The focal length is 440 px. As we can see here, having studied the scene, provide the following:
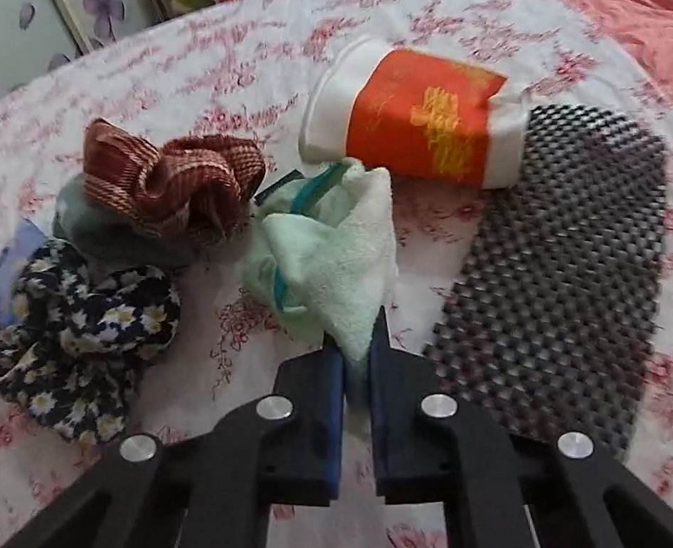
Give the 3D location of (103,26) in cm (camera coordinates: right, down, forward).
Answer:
(-106.5, -106.1, 153.2)

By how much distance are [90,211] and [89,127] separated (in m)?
0.045

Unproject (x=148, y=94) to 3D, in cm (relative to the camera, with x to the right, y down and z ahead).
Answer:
(-14.4, -13.1, 29.0)

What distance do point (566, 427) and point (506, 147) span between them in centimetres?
10.0

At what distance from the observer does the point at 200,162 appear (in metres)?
0.135

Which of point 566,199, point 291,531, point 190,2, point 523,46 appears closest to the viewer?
point 291,531

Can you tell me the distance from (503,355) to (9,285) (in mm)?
224

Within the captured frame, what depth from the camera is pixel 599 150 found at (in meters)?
0.168

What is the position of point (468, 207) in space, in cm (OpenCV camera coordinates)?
(5.4, -2.6, 17.3)

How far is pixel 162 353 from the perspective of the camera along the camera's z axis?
165 millimetres

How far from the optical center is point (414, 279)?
6.31 inches

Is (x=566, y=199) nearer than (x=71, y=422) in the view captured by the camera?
No

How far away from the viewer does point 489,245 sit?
16.0cm

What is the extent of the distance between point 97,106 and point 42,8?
4.888ft

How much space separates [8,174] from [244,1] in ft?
0.892

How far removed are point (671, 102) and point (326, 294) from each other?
223 mm

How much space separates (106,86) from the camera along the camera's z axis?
0.323m

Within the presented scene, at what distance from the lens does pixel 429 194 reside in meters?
0.181

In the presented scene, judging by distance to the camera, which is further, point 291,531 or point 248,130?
point 248,130

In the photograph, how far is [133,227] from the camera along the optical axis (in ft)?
0.490

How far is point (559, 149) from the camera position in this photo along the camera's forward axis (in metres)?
0.174

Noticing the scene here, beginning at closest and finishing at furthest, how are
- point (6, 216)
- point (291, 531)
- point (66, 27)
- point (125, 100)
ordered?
point (291, 531) → point (6, 216) → point (125, 100) → point (66, 27)

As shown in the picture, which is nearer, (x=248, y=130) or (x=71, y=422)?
(x=71, y=422)
